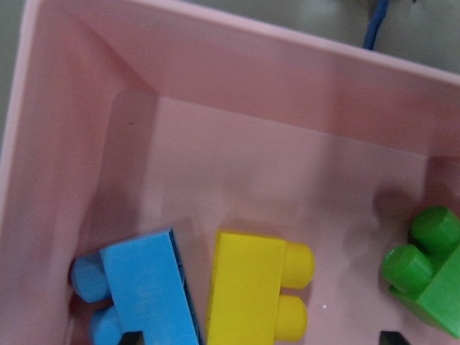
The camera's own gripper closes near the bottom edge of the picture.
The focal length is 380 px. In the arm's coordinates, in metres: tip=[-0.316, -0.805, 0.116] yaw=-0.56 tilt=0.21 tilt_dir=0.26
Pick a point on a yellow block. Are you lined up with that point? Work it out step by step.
Yellow block: at (250, 316)
Spot straight below the gripper: (237, 295)
Offset right in the picture ≈ 0.008 m
Offset up in the picture ≈ -0.014 m
Picture right, in the arm's axes = (cos(yaw), sin(yaw)) = (cos(-0.56), sin(-0.56)) = (0.847, -0.531)
Picture up, in the arm's axes = (-sin(yaw), cos(yaw)) = (0.531, 0.847)
Move = offset right * picture right + offset up * picture up = 0.008 * (0.847, -0.531) + (-0.014) * (0.531, 0.847) = (-0.001, -0.016) m
New position = tip + move = (-0.316, -0.805) + (-0.001, -0.016) = (-0.317, -0.821) m
Distance to move = sqrt((-0.001)^2 + (-0.016)^2) = 0.016 m
Lined up (within 0.02 m)? 0.016 < 0.02, so yes
